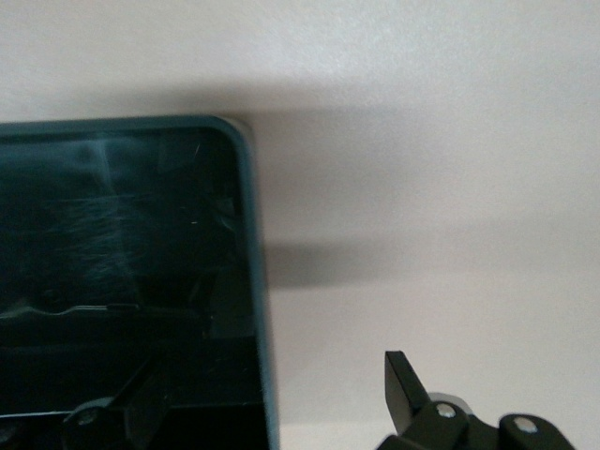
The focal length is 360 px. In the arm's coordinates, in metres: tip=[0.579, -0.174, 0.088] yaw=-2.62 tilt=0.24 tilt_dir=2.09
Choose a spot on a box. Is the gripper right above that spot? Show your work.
Box: at (251, 282)
Going straight down, the gripper lands at: (285, 268)
Gap right in the image ≈ -0.023 m
Gap up in the image ≈ -0.008 m
Image right, in the arm's axes = (cos(yaw), sin(yaw)) = (cos(-2.62), sin(-2.62)) = (-0.867, -0.498)
Image up, in the arm's axes = (-sin(yaw), cos(yaw)) = (0.498, -0.867)
Move = gap right * image right + gap up * image up = -0.023 * (-0.867, -0.498) + (-0.008) * (0.498, -0.867) = (0.016, 0.018) m
Target = tip + move = (0.579, -0.174) + (0.016, 0.018) = (0.595, -0.156) m
Length of the move = sqrt(0.016^2 + 0.018^2) = 0.024 m
Lined up (within 0.02 m)? 0.024 >= 0.02, so no
